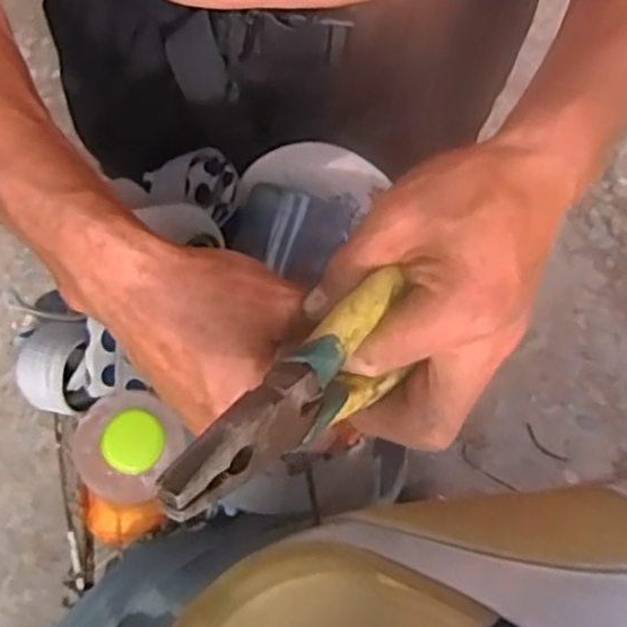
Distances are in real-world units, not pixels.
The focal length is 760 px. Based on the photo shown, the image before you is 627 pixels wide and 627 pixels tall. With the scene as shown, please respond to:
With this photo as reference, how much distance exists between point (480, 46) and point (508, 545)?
326 mm

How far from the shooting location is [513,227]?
31.7 centimetres

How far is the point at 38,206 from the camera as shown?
0.320m

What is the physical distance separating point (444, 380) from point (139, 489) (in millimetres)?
321

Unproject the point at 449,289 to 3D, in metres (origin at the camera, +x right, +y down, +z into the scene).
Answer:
(0.052, -0.011, 0.308)

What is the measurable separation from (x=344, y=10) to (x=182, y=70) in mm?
106

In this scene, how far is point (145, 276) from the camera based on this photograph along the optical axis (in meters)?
0.327

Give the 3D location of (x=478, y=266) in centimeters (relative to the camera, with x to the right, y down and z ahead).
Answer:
(6.4, -2.1, 30.9)

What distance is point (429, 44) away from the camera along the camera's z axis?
1.506 feet

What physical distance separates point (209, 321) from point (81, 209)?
0.074 metres

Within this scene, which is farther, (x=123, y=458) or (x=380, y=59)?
(x=380, y=59)

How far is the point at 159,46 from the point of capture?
0.460 meters

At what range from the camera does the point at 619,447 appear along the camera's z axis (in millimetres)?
1376

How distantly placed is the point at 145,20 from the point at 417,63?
0.173 metres

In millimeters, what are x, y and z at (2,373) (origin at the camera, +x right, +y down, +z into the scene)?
(-553, 100, 1324)

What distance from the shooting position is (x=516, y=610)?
0.325m

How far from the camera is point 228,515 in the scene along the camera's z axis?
0.537m

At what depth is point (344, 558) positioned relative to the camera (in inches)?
13.95

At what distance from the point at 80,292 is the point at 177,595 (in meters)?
0.255
